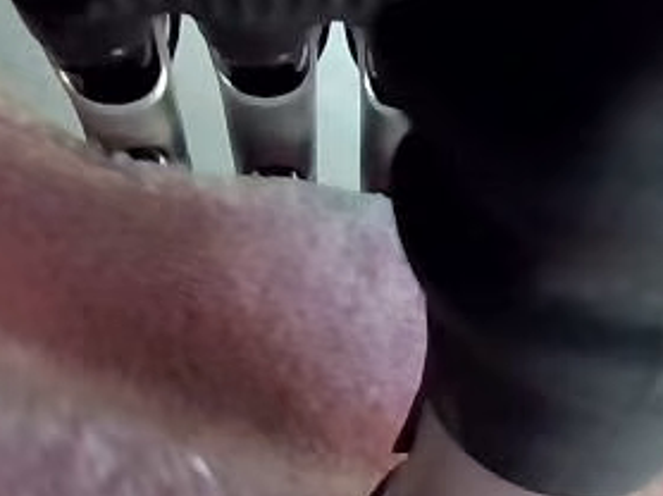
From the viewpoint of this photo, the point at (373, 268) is 14.5 cm away.
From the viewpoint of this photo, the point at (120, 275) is 14.7 cm away.
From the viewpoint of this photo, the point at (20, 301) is 14.5 cm away.
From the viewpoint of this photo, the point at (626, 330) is 6.4 cm away.
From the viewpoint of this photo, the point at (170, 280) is 14.6 cm away.
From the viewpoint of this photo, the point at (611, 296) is 6.2 cm away.
